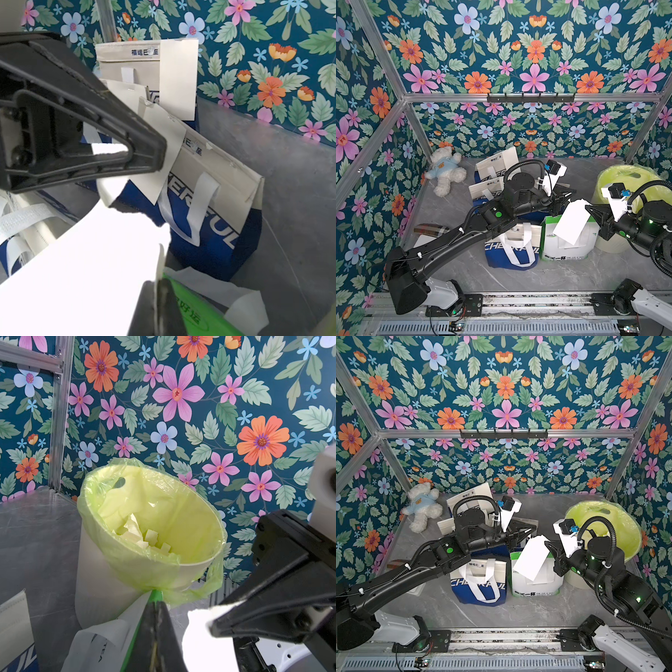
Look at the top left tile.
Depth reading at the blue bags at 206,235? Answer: 0.344m
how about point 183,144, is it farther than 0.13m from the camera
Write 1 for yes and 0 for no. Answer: 1
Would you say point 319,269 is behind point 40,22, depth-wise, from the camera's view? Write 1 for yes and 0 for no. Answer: 0
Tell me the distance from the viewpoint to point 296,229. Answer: 0.504m
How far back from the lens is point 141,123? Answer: 0.109m
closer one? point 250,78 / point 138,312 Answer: point 138,312
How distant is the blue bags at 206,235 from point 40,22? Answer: 0.743m
